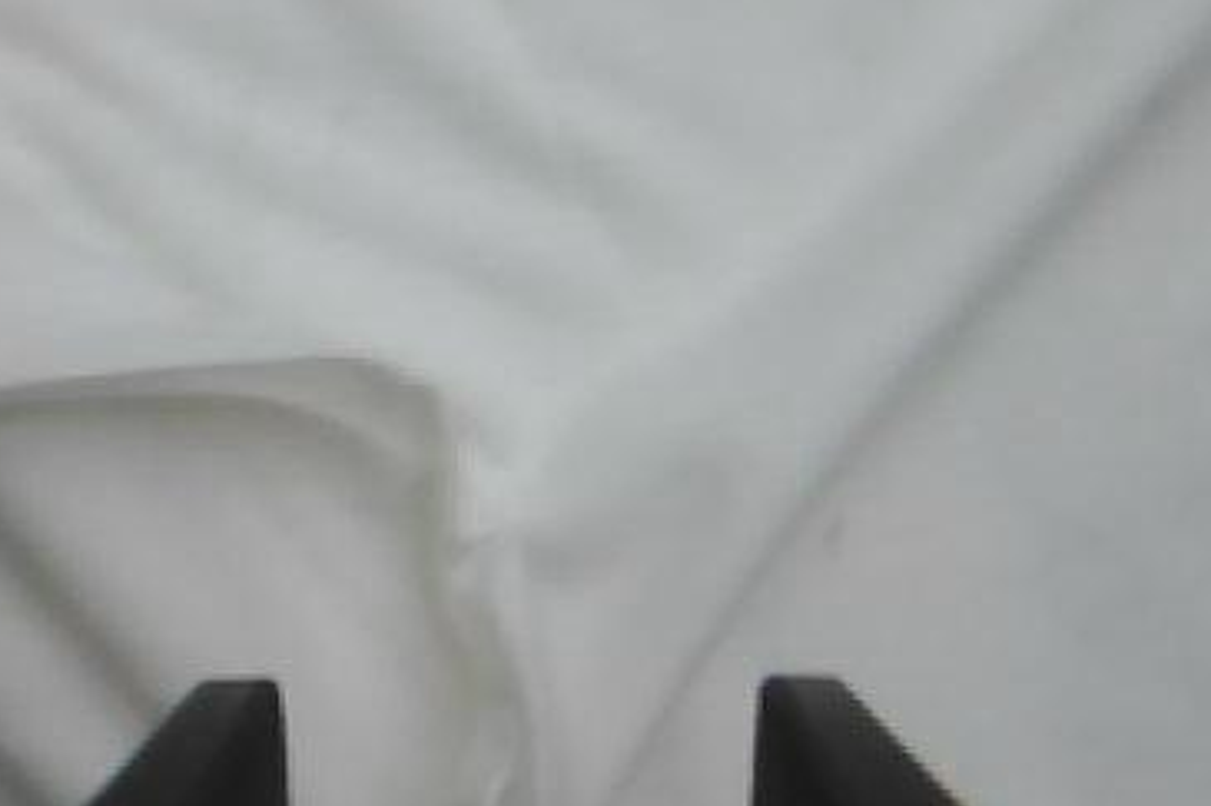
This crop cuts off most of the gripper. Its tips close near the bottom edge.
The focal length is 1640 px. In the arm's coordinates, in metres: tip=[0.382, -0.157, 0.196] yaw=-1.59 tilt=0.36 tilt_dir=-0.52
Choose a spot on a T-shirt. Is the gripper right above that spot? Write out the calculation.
T-shirt: at (499, 545)
Going straight down, the gripper lands at: (382, 551)
Gap right in the image ≈ 0.016 m
Gap up in the image ≈ 0.000 m
Image right, in the arm's axes = (cos(yaw), sin(yaw)) = (cos(-1.59), sin(-1.59)) = (-0.019, -1.000)
Image up, in the arm's axes = (-sin(yaw), cos(yaw)) = (1.000, -0.019)
Move = gap right × image right + gap up × image up = 0.016 × (-0.019, -1.000) + 0.000 × (1.000, -0.019) = (0.000, -0.016) m
New position = tip + move = (0.382, -0.157) + (0.000, -0.016) = (0.382, -0.173) m
Length of the move = √(0.000² + (-0.016)²) = 0.016 m
Lined up (within 0.02 m)? 0.016 < 0.02, so yes
